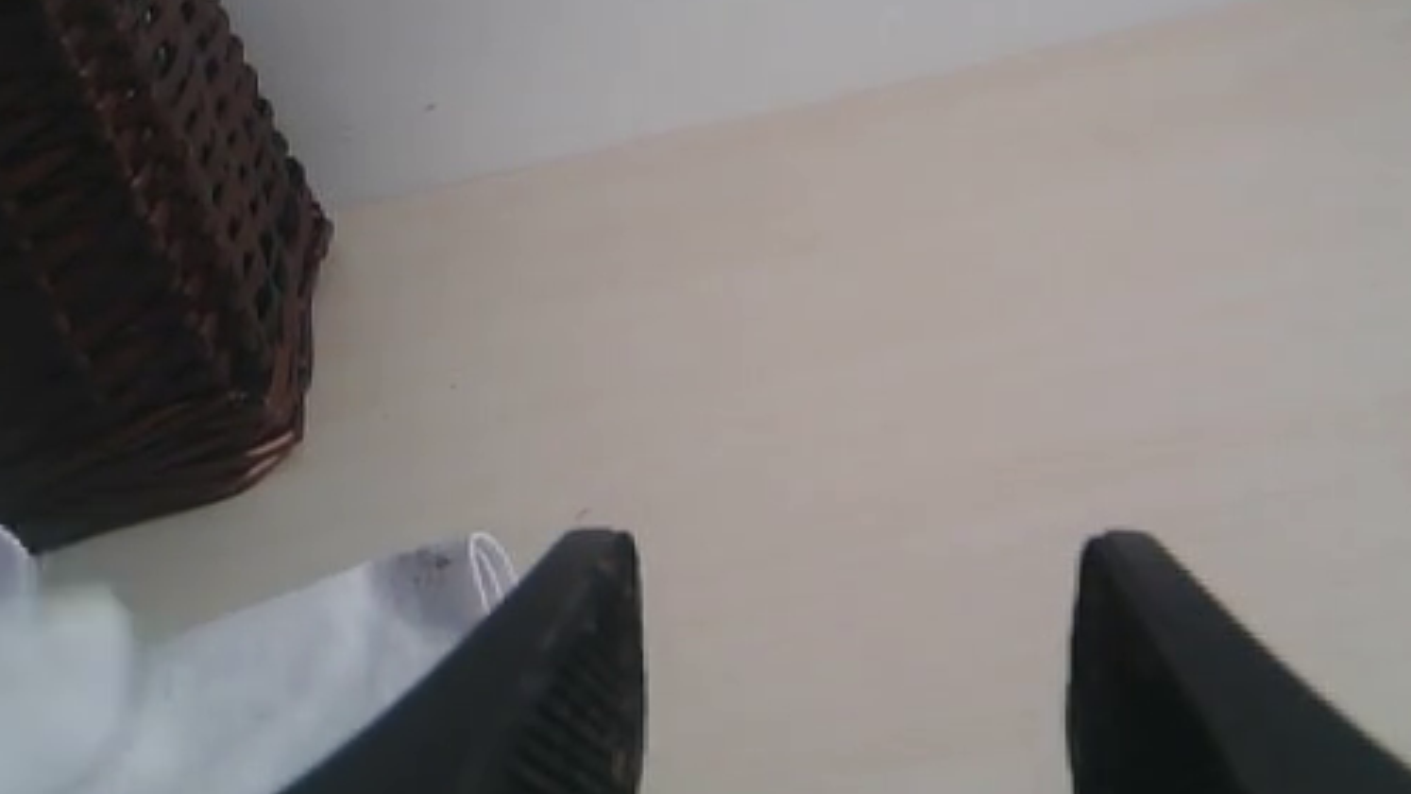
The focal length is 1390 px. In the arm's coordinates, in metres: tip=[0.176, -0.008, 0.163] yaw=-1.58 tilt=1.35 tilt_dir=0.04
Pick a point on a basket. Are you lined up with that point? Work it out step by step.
Basket: at (92, 157)
Going straight down, the gripper lands: below the picture
Offset right in the picture ≈ -0.267 m
Offset up in the picture ≈ 0.320 m
Picture right, in the arm's axes = (cos(yaw), sin(yaw)) = (cos(-1.58), sin(-1.58)) = (-0.009, -1.000)
Picture up, in the arm's axes = (-sin(yaw), cos(yaw)) = (1.000, -0.009)
Move = offset right · picture right + offset up · picture up = -0.267 · (-0.009, -1.000) + 0.320 · (1.000, -0.009) = (0.322, 0.264) m
New position = tip + move = (0.176, -0.008) + (0.322, 0.264) = (0.498, 0.256) m
Length of the move = √(0.322² + 0.264²) = 0.416 m
Lined up (within 0.02 m)? 0.416 ≥ 0.02, so no
